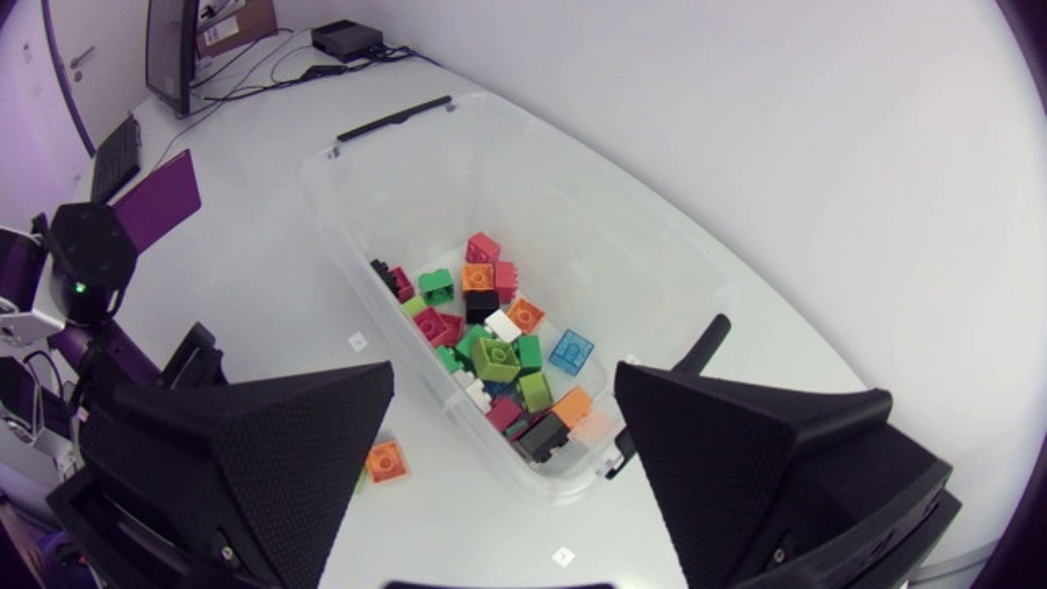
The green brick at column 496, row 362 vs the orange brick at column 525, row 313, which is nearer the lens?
green brick
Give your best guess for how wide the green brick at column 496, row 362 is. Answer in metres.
0.036
